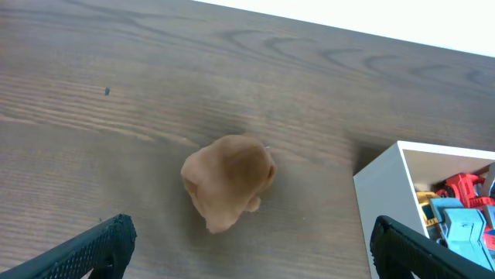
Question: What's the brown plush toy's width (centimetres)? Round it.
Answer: 10

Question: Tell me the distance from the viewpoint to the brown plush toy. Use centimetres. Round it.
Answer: 25

